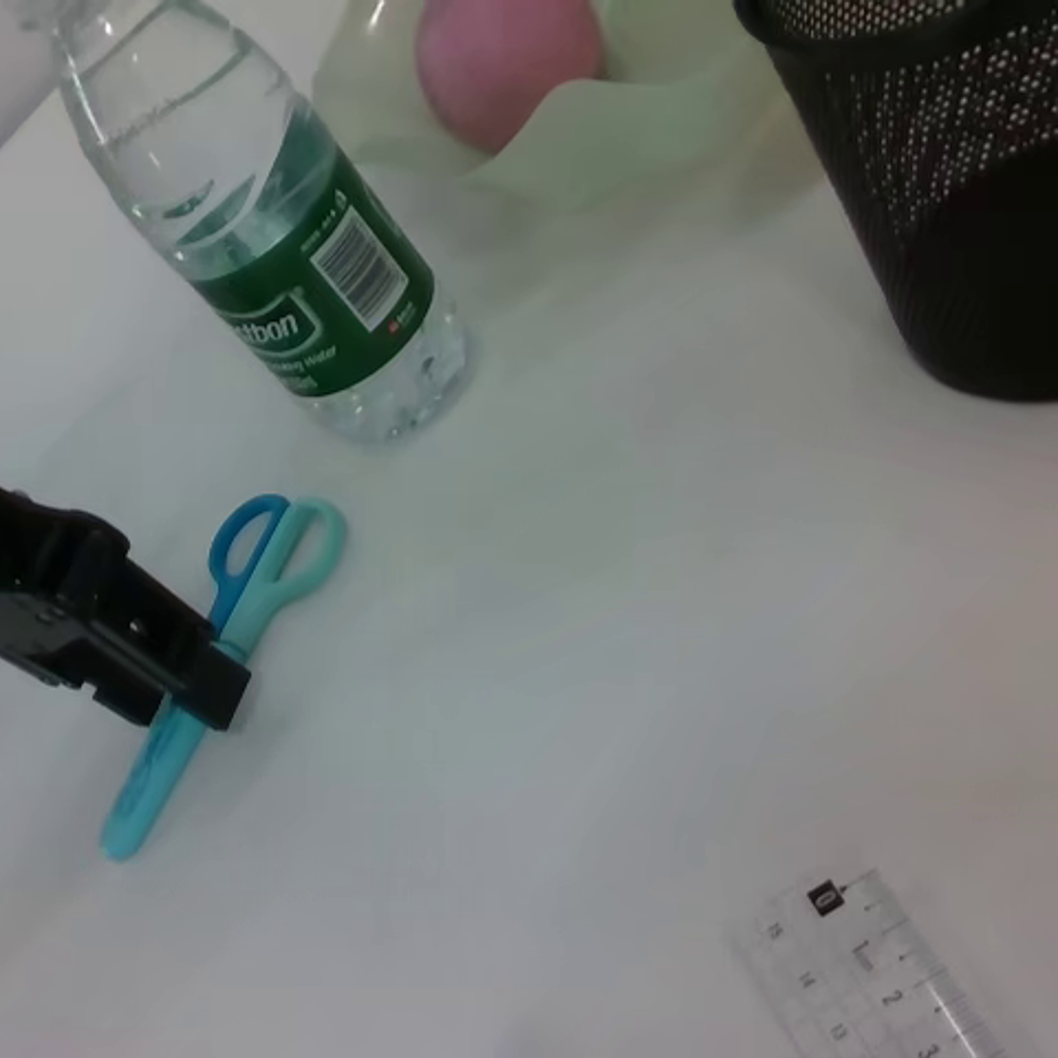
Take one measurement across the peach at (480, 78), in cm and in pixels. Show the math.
Real size ≈ 6.0 cm
Edges: (417, 78), (596, 78)
Size in the image = 596 - 417 = 179 px
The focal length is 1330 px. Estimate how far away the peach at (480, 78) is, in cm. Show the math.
Depth = focal length × real size / size in the image = 1330 × 6.0 / 179 = 44.6 cm
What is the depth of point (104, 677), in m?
0.379
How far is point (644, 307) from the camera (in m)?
0.394
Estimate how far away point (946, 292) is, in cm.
28.4
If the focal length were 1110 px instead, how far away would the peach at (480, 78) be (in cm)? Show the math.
Depth = focal length × real size / size in the image = 1110 × 6.0 / 179 = 37.2 cm
